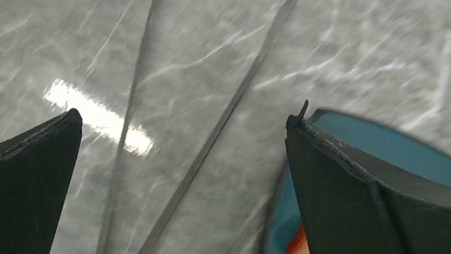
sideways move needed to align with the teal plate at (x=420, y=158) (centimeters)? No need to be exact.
Right by 19 centimeters.
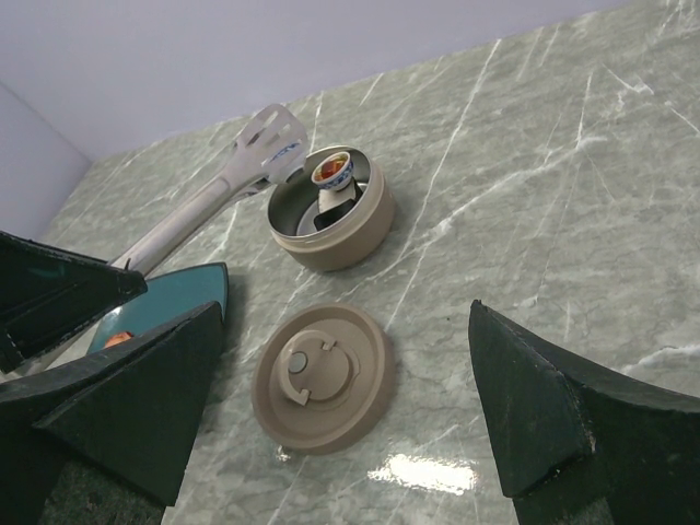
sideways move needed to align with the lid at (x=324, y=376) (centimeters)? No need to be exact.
Left by 2 centimeters.
